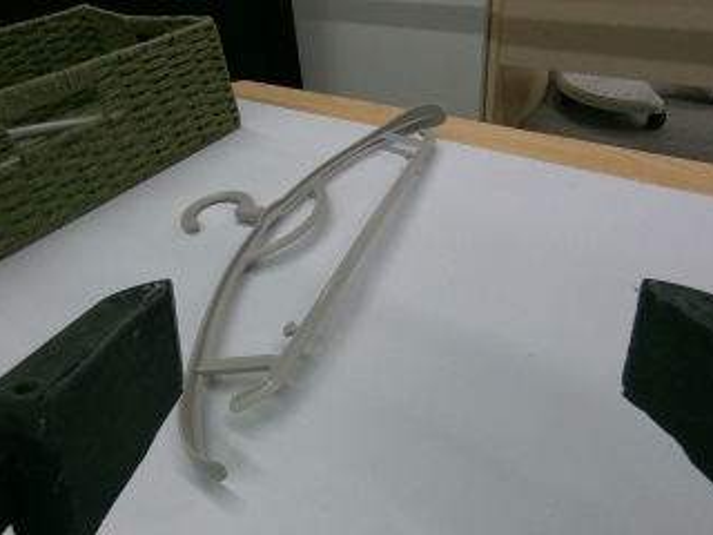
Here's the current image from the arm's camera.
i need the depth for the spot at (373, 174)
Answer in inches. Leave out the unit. 17.9
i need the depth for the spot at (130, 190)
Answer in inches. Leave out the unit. 18.8
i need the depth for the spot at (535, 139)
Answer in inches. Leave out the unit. 19.6
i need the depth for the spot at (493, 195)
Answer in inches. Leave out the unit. 16.1
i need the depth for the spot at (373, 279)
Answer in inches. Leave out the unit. 13.5
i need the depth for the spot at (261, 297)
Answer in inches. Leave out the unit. 13.4
